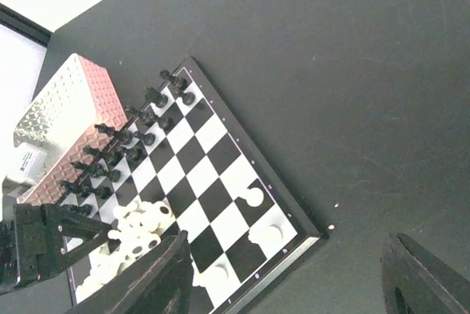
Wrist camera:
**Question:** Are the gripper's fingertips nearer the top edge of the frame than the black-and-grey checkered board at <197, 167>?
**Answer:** No.

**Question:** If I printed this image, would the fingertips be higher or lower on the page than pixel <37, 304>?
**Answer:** Higher.

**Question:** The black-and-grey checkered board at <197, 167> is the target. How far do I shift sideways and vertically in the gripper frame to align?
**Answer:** 8.7 cm left, 11.1 cm down.

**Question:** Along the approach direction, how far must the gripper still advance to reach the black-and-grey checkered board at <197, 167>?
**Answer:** 22.5 cm.

